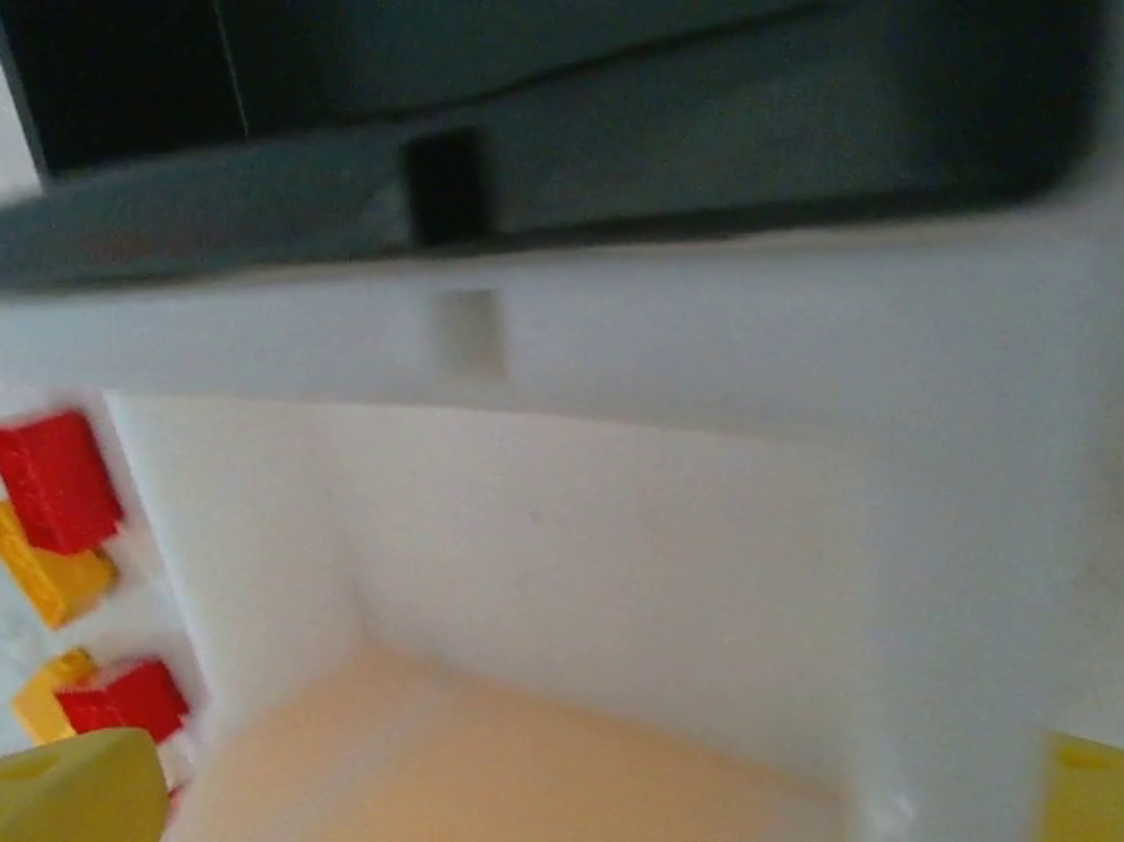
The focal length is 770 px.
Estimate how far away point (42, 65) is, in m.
0.150
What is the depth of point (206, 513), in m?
0.183
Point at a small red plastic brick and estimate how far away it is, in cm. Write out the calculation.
Pixel: (46, 456)
Endpoints: (32, 421), (81, 550)
Span in the image = √((81 − 32)² + (550 − 421)²) = 138 px
Physical span ≈ 4.9 cm
Distance = focal length × physical span ÷ span in the image = 770 × 4.9 ÷ 138 = 27.3 cm
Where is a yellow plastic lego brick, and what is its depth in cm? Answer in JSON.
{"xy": [63, 587], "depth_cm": 29.5}
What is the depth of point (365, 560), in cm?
20.4
